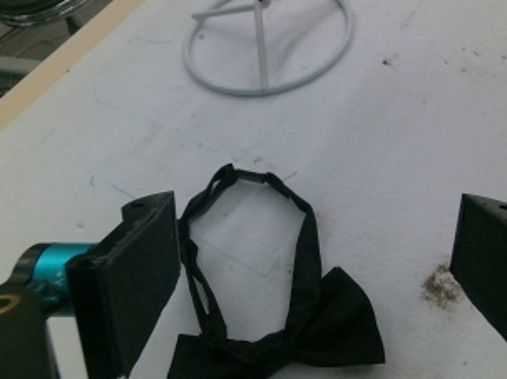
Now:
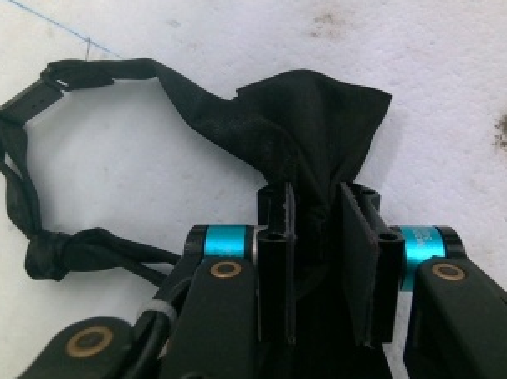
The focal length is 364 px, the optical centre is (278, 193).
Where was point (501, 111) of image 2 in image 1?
[424, 275]
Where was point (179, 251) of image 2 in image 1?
hidden
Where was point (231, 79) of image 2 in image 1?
[256, 250]
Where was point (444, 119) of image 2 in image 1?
[387, 280]
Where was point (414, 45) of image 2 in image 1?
[368, 232]
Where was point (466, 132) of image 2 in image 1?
[401, 289]
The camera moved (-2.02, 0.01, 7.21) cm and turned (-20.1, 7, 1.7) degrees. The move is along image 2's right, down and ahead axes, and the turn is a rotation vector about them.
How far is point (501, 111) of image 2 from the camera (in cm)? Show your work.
Same point in image 1: (424, 275)
Lens distortion: small
Without the rotation = (424, 275) rotated by (20.1, -7, -1.7) degrees = (373, 141)
Parallax in x = 373 - 501 = -128 px
Pixels from centre = 373 - 278 = 95 px
Depth = (focal length * move right - pixels from centre * move ahead) / parallax = (364 * (-2.02) - 95 * 7.21) / (-128) = (-735.28 - 684.95) / (-128) = -1420.23 / (-128) = 11.1 cm
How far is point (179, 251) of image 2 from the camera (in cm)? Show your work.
Same point in image 1: hidden, so can't triangulate
Depth ≈ 10.3 cm
